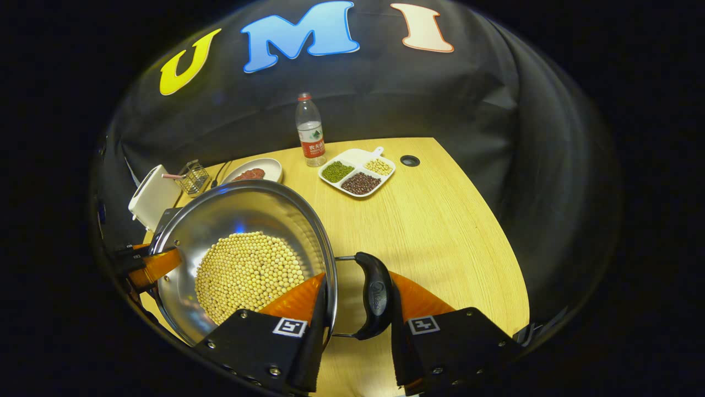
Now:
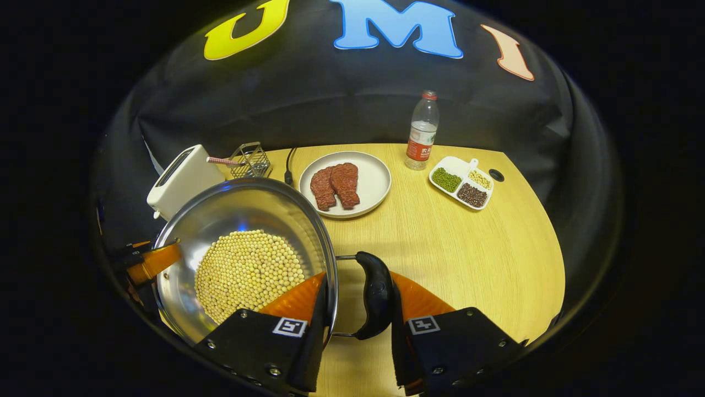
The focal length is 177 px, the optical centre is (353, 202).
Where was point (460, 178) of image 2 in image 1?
[353, 168]
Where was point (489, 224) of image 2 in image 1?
[377, 210]
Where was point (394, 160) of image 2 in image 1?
[298, 161]
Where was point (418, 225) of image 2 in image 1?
hidden
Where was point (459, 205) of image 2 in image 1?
[343, 195]
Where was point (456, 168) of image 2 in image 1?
[355, 159]
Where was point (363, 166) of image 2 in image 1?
[268, 170]
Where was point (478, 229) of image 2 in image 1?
[360, 217]
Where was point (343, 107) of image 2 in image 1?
[258, 121]
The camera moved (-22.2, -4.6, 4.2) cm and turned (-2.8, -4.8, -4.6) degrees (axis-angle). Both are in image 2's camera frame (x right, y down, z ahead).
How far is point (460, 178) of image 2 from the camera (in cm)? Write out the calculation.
In image 1: (353, 168)
Lens distortion: too large to triangulate
Depth by eye ≈ 38.3 cm
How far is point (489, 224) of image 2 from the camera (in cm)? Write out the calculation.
In image 1: (377, 210)
Lens distortion: too large to triangulate
Depth by eye ≈ 30.3 cm
